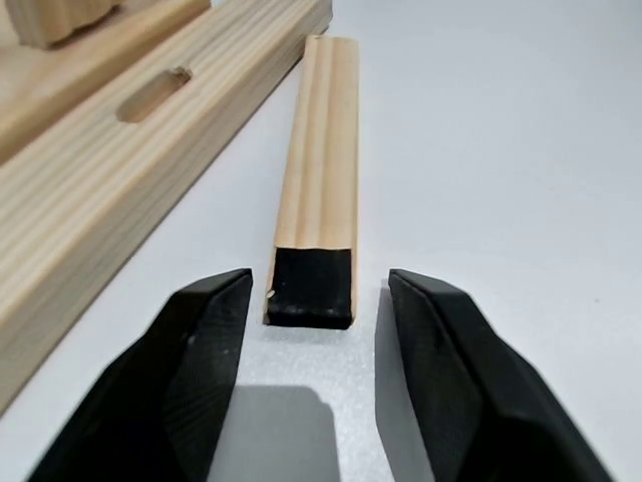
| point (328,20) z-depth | 0.198 meters |
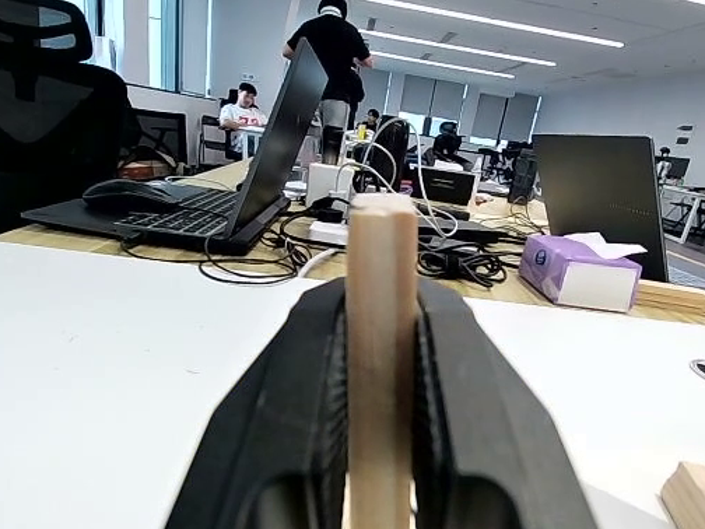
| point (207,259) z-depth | 0.512 meters |
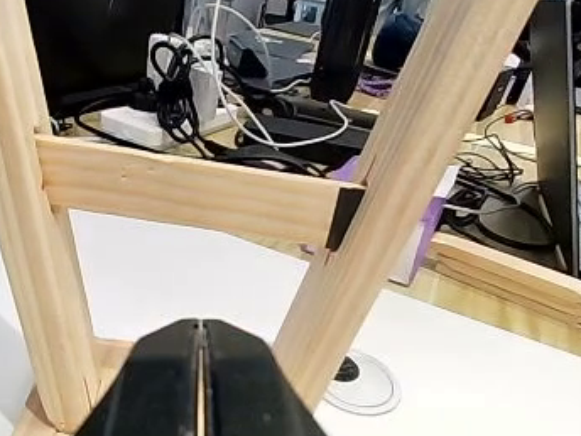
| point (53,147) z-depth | 0.170 meters |
